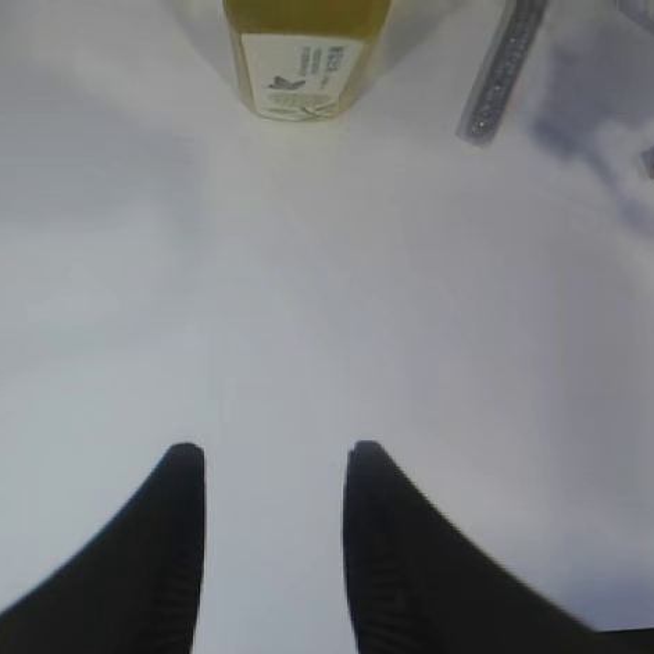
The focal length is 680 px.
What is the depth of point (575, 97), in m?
0.356
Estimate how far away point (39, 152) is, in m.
0.364
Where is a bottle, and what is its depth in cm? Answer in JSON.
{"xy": [303, 52], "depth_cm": 25.1}
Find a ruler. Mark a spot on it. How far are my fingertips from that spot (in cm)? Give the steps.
Where the fingertips would meet: pixel (273, 490), depth ≈ 12.0 cm
Ruler: pixel (503, 65), depth ≈ 35.3 cm
Forward = object depth - fingertip depth = 35.3 - 12.0 = 23.3 cm
Right of the fingertips ≈ 12.2 cm
Down from the fingertips ≈ -15.7 cm
Distance = √(forward² + right² + down²) = √(23.3² + 12.2² + (-15.7)²) = 30.6 cm
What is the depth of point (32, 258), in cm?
36.6
